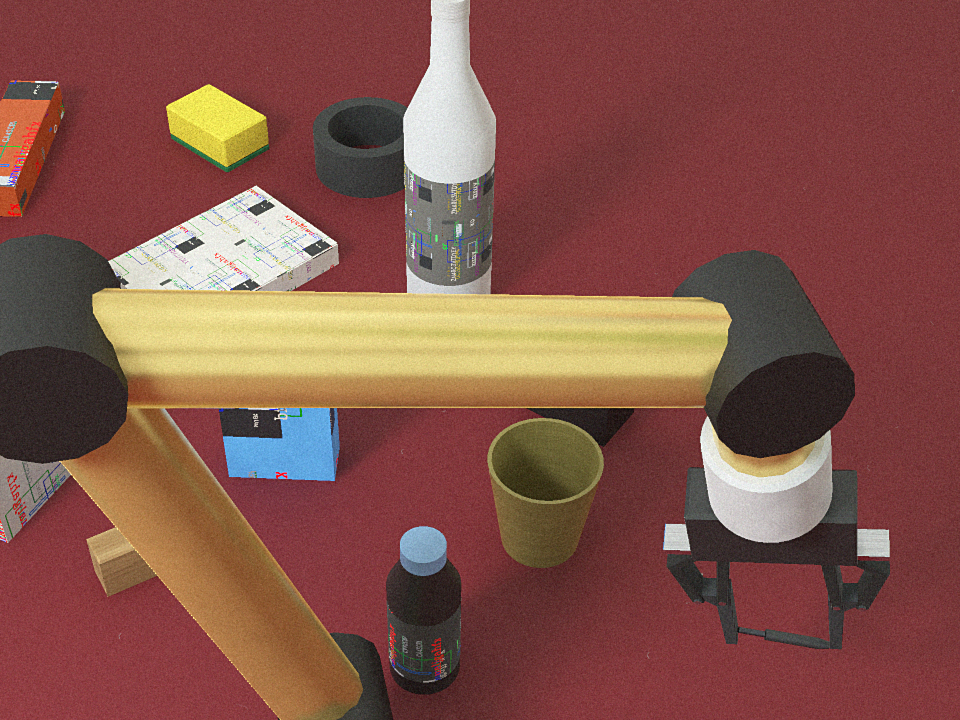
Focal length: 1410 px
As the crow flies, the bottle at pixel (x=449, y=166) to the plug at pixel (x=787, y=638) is 47 centimetres.
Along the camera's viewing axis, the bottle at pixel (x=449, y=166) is 114 centimetres out.
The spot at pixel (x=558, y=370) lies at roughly 63 centimetres from the camera.
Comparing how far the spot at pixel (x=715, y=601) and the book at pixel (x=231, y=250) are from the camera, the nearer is the spot at pixel (x=715, y=601).
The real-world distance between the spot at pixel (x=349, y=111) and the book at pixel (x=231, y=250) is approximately 22 centimetres.
